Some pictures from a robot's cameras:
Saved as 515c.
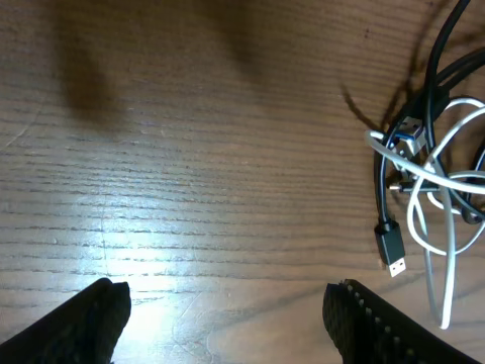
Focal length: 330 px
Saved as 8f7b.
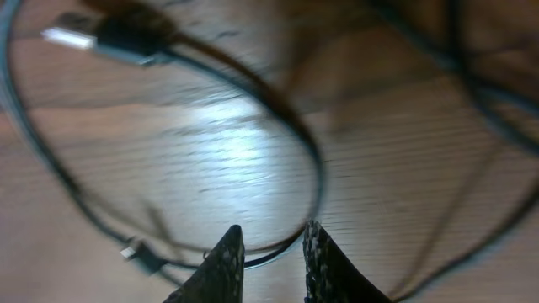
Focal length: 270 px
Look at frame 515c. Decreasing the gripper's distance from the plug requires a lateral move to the right.
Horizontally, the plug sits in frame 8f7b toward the left.
